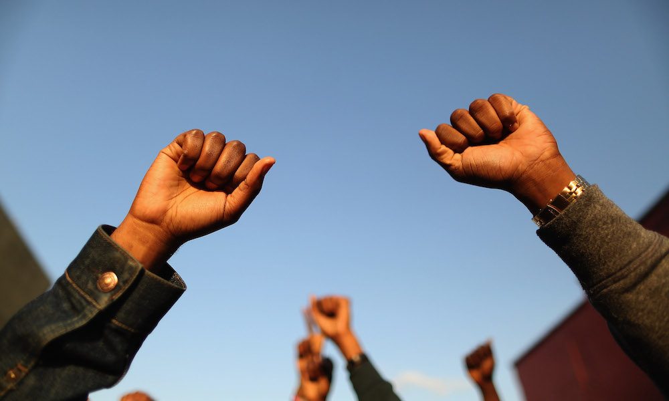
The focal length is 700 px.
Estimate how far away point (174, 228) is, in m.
0.816
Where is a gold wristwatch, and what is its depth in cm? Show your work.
Position in the image: (561, 201)
Edges: (536, 223), (585, 180)
Size in the image = √((585 − 536)² + (223 − 180)²) = 65 px
Real size ≈ 7.2 cm
Depth = focal length × real size ÷ size in the image = 700 × 7.2 ÷ 65 = 77.5 cm
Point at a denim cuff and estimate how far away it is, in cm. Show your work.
Position in the image: (128, 287)
Edges: (77, 256), (166, 311)
Size in the image = √((166 − 77)² + (311 − 256)²) = 105 px
Real size ≈ 10.8 cm
Depth = focal length × real size ÷ size in the image = 700 × 10.8 ÷ 105 = 72.0 cm
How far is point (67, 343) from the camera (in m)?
0.678
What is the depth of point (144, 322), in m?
0.732
